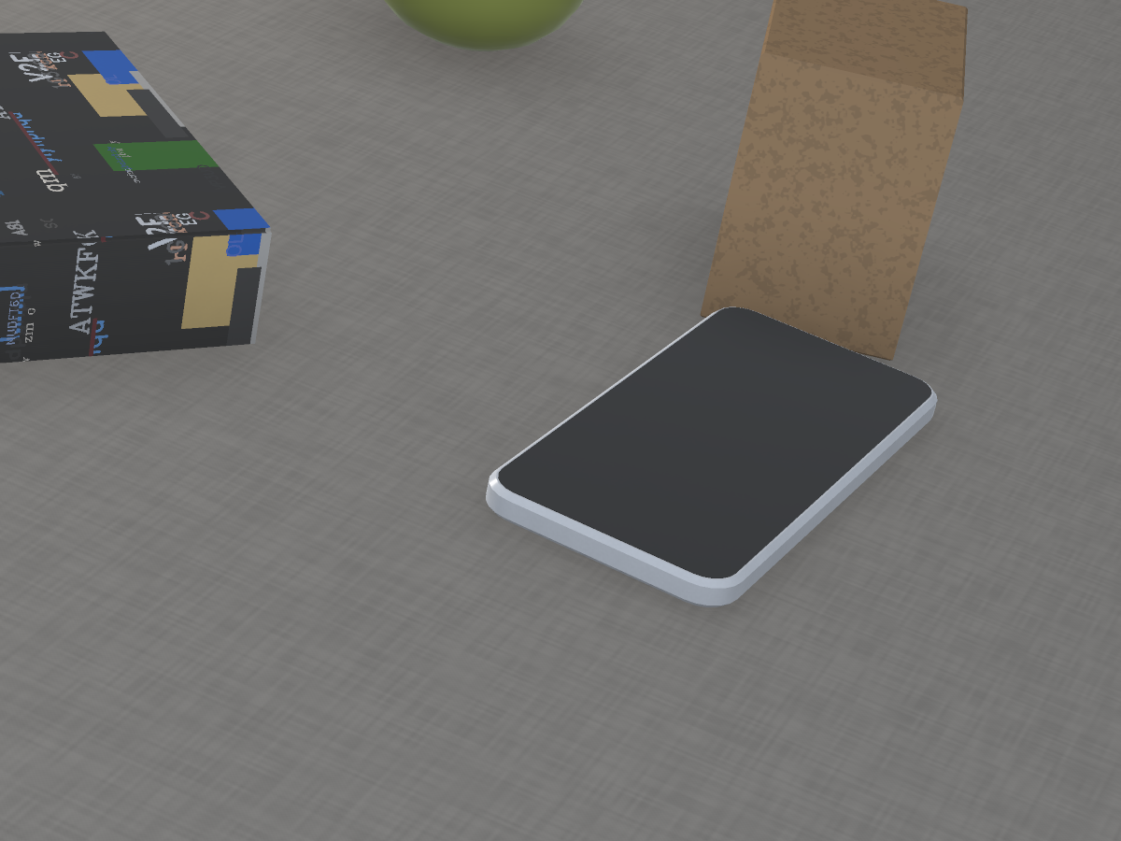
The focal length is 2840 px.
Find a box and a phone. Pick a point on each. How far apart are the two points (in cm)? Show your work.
Box: pixel (841, 166), depth ≈ 79.5 cm
Phone: pixel (713, 455), depth ≈ 73.5 cm
Gap in the image plane ≈ 8.9 cm
Depth gap = 79.5 - 73.5 = 6.0 cm
Straight-line distance = √(gap in the image plane² + depth gap²) = √(8.9² + 6.0²) = 10.7 cm
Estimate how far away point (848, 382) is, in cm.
78.6
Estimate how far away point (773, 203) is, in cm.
80.3
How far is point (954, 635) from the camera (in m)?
0.695
